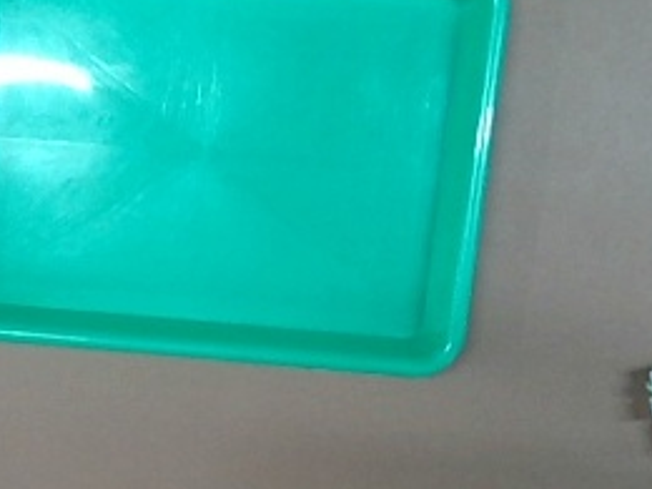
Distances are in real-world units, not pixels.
Straight-line distance, the spot at pixel 106,166 to the spot at pixel 555,239: 29 cm.
The camera is separated from the spot at pixel 84,435 by 62 cm.
Seen from the camera, the spot at pixel 555,239 lies at a depth of 65 cm.
The camera sees the spot at pixel 106,166 at a depth of 61 cm.
The vector from the spot at pixel 465,101 to the spot at pixel 610,84 has a length of 9 cm.
The camera sees the spot at pixel 465,101 at a depth of 63 cm.
